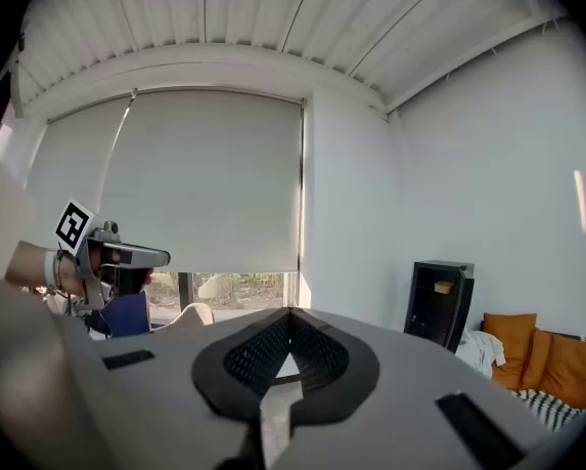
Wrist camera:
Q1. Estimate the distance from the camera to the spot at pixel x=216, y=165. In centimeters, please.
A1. 112.0 centimeters

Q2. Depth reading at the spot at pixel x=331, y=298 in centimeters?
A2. 114.6 centimeters

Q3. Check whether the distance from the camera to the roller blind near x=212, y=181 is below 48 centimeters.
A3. no

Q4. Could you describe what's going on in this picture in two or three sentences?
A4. This is a wide, distorted view of a bright white room with a corrugated ceiling and tall windows mostly covered by pale blinds. On the left, an arm holds a handheld device with a black-and-white square marker on it, while on the right there is a dark open-fronted cabinet near some orange cushions. Dark gripper parts with a textured inner surface fill the bottom centre.

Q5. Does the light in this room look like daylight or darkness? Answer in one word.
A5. Daylight

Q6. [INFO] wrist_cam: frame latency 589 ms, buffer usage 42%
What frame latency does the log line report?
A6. The log line reports a frame latency of 589 ms.

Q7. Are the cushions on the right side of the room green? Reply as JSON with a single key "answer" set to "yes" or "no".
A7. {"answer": "no"}

